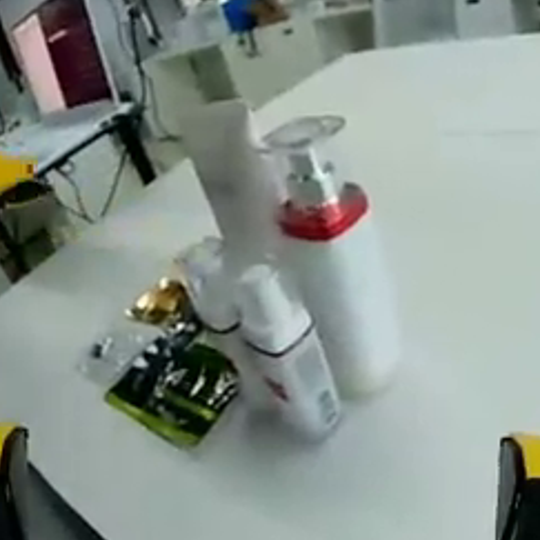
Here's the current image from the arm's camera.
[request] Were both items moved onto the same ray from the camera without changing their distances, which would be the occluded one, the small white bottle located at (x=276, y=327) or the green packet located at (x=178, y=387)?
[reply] the green packet
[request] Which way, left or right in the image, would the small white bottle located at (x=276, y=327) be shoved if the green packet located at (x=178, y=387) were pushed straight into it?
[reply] right
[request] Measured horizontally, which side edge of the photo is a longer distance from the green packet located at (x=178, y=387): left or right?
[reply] right
